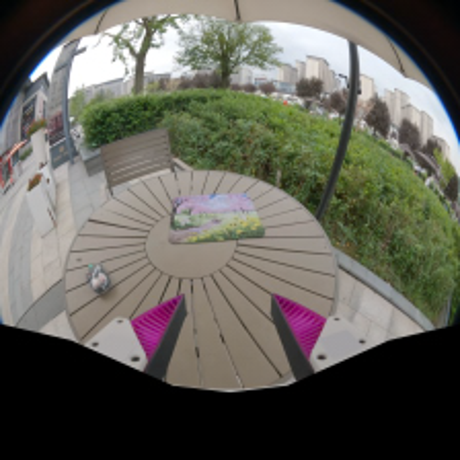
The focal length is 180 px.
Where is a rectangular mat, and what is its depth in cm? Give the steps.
Pixel: (216, 216)
Opposite edges: (171, 217), (257, 217)
Size in the image = 257 - 171 = 86 px
True size ≈ 26.5 cm
Depth = focal length * true size / size in the image = 180 * 26.5 / 86 = 55.5 cm
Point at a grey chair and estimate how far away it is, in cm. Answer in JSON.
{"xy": [136, 152], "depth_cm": 99.9}
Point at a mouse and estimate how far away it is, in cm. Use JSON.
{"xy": [97, 276], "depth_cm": 34.0}
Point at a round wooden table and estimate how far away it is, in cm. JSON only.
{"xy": [257, 257], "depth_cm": 44.6}
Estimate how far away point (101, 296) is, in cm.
31.6
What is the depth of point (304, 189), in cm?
161.8
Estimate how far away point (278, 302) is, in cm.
13.2
